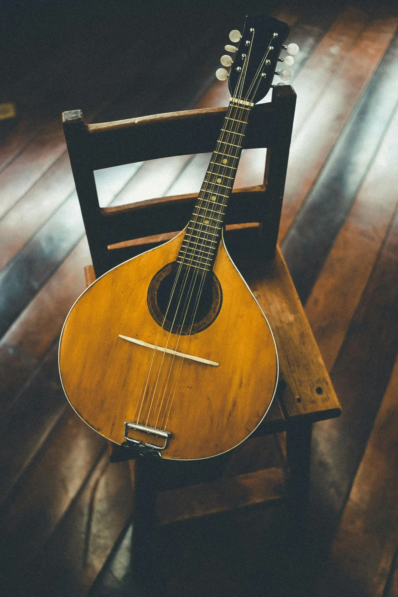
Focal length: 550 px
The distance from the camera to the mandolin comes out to 74.5 cm.
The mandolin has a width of 24.3 cm.
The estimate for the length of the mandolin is 59.0 cm.
